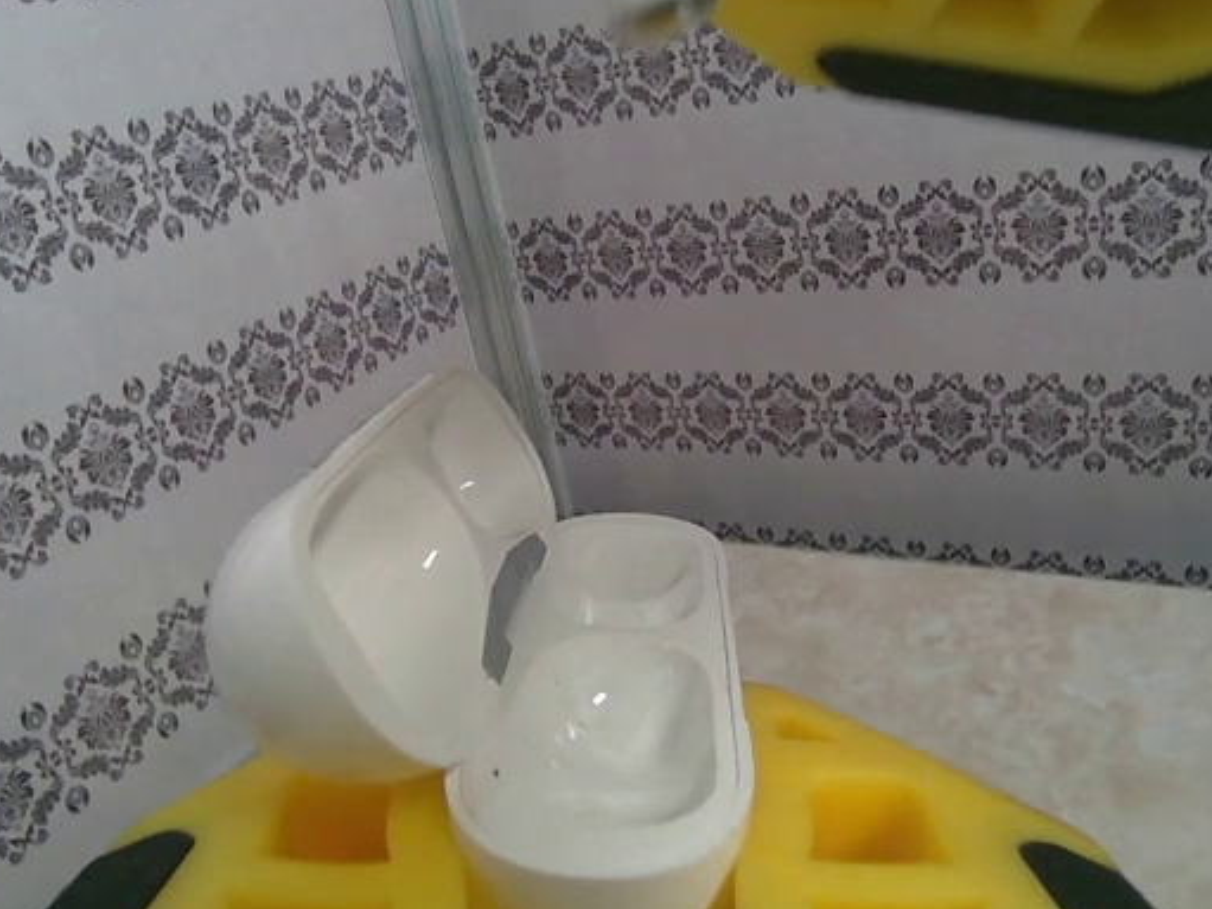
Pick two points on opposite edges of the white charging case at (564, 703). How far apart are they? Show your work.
Actual size ≈ 3.7 cm
Edges: (295, 489), (741, 844)
Apparent size = √((741 - 295)² + (844 - 489)²) = 570 px
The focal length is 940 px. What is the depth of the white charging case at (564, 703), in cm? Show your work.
Depth = focal length · actual size / apparent size = 940 · 3.7 / 570 = 6.1 cm
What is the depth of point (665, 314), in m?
0.72
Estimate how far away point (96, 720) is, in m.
0.51
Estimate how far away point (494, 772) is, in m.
0.06
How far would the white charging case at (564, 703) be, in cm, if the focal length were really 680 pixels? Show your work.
Depth = focal length · actual size / apparent size = 680 · 3.7 / 570 = 4.4 cm
